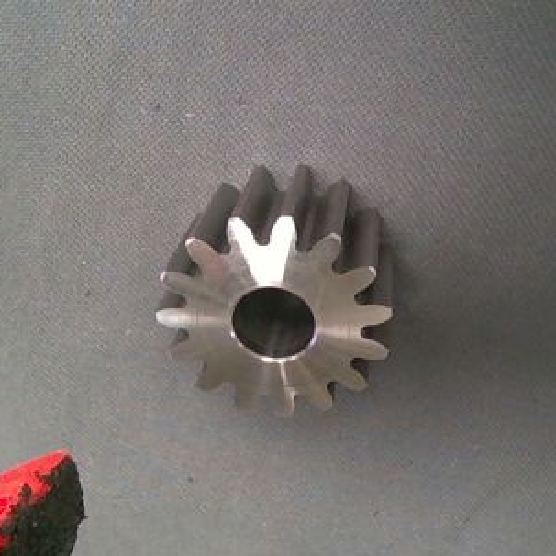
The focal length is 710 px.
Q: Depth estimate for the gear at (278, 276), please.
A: 12.0 cm
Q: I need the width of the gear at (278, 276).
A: 3.9 cm
